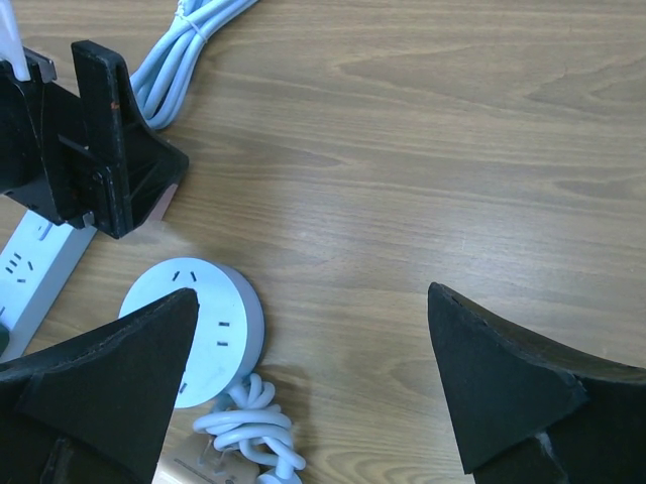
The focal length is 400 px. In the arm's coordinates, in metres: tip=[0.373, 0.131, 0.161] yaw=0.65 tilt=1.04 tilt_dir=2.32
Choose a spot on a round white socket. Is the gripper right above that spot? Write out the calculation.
Round white socket: pixel (229, 333)
Going straight down, the gripper lands at: (353, 301)
Gap right in the image ≈ -0.077 m
Gap up in the image ≈ -0.019 m
Image right, in the arm's axes = (cos(yaw), sin(yaw)) = (cos(0.65), sin(0.65)) = (0.796, 0.605)
Image up, in the arm's axes = (-sin(yaw), cos(yaw)) = (-0.605, 0.796)
Move = gap right · image right + gap up · image up = -0.077 · (0.796, 0.605) + (-0.019) · (-0.605, 0.796) = (-0.050, -0.062) m
Goal = tip + move = (0.373, 0.131) + (-0.050, -0.062) = (0.323, 0.069) m
Length of the move = √((-0.050)² + (-0.062)²) = 0.080 m
Lined up (within 0.02 m)? 0.080 ≥ 0.02, so no
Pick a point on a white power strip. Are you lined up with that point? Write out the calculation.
White power strip: pixel (41, 254)
Going straight down, the gripper lands at: (353, 301)
Gap right in the image ≈ -0.229 m
Gap up in the image ≈ 0.039 m
Image right, in the arm's axes = (cos(yaw), sin(yaw)) = (cos(0.65), sin(0.65)) = (0.796, 0.605)
Image up, in the arm's axes = (-sin(yaw), cos(yaw)) = (-0.605, 0.796)
Move = gap right · image right + gap up · image up = -0.229 · (0.796, 0.605) + 0.039 · (-0.605, 0.796) = (-0.206, -0.108) m
Goal = tip + move = (0.373, 0.131) + (-0.206, -0.108) = (0.167, 0.023) m
Length of the move = √((-0.206)² + (-0.108)²) = 0.233 m
Lined up (within 0.02 m)? 0.233 ≥ 0.02, so no
